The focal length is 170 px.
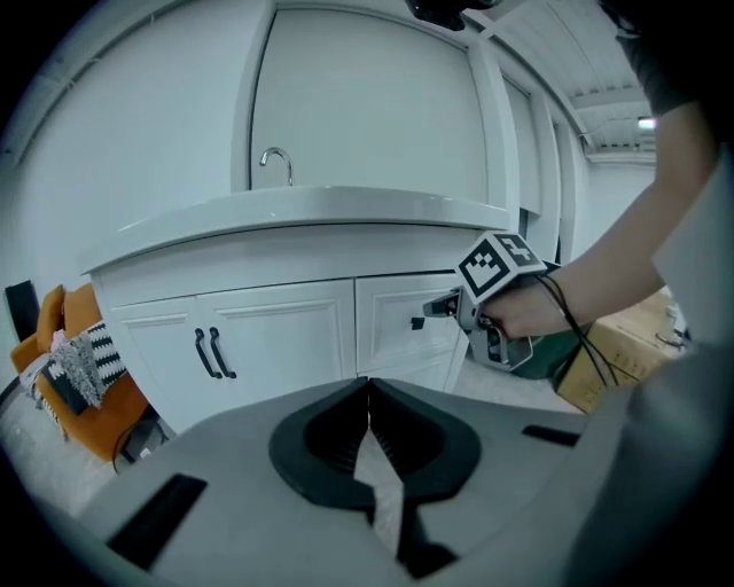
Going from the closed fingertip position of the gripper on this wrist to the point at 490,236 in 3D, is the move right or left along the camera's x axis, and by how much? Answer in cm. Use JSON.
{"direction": "right", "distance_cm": 14.3}

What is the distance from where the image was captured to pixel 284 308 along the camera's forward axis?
0.971 feet

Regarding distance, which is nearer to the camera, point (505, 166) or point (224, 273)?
point (224, 273)

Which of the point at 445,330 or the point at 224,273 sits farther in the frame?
the point at 445,330

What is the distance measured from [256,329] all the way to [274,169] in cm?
84.8

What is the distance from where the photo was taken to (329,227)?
10.79 inches

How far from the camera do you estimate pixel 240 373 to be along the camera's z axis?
30.9 cm

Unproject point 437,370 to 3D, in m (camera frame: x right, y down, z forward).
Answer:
(0.215, 0.235, 0.480)

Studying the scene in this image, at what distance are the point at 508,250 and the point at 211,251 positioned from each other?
42.7 cm

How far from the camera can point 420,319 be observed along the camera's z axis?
0.38m

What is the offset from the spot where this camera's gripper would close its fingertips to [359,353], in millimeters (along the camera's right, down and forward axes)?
(-23, 80, 262)

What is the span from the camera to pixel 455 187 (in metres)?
1.00

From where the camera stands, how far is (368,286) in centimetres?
32.6

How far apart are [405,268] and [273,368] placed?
1.135 ft

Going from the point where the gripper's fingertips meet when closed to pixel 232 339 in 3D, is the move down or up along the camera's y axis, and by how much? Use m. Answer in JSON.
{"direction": "down", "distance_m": 0.037}

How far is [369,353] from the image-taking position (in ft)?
1.24

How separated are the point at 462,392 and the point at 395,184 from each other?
121.0cm

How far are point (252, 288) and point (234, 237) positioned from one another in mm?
90

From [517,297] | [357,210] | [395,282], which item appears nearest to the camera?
[517,297]

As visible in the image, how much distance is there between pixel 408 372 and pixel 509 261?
0.38 meters

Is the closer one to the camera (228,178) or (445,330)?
(445,330)

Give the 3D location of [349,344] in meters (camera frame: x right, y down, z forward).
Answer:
(-0.037, 0.108, 0.357)

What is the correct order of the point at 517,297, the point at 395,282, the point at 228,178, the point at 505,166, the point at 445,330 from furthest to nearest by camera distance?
the point at 505,166 > the point at 228,178 > the point at 445,330 > the point at 395,282 > the point at 517,297

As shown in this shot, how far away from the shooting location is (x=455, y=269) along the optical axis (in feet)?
0.71

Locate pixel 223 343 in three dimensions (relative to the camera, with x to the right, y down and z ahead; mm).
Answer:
(-284, 99, 280)

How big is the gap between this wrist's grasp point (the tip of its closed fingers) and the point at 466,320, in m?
0.15

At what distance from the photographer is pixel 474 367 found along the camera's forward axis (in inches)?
35.59
